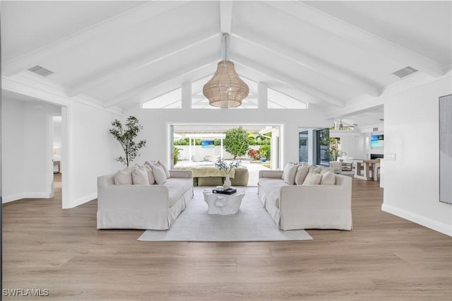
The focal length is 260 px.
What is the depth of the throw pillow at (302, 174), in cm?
497.7
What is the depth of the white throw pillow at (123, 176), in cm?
409.8
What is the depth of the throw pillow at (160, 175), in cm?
507.8
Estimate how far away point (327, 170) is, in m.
4.43
